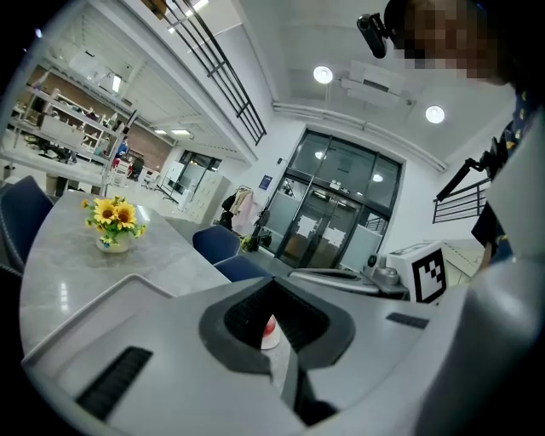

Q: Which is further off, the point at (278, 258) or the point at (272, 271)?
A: point at (278, 258)
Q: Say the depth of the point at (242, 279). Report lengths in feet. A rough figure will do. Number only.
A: 2
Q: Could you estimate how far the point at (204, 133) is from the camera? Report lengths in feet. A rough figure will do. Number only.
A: 11
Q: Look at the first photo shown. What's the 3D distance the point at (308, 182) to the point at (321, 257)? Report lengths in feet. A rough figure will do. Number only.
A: 7
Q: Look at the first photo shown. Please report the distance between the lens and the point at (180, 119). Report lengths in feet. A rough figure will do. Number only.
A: 9
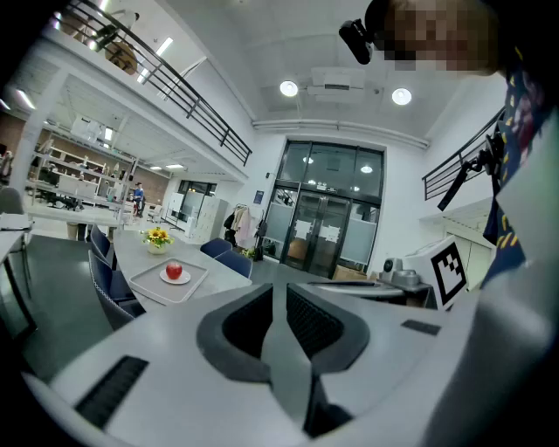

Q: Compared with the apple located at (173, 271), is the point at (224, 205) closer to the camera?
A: No
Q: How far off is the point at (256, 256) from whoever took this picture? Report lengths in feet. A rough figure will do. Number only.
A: 12
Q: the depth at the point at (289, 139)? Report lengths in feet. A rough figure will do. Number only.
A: 15
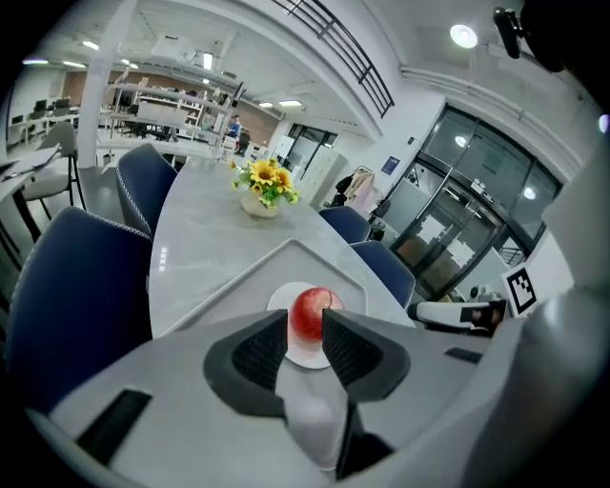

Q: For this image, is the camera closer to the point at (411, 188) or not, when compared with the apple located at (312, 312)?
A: No
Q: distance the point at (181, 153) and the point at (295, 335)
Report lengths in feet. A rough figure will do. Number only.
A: 9
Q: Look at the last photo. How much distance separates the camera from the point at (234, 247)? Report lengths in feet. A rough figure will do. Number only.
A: 1
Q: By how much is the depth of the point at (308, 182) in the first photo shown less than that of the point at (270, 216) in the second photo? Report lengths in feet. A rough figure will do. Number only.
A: 2
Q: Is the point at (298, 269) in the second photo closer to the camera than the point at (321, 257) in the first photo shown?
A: No
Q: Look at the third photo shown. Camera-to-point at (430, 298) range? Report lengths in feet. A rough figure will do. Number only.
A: 8
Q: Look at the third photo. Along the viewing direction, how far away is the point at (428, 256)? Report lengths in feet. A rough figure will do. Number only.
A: 9
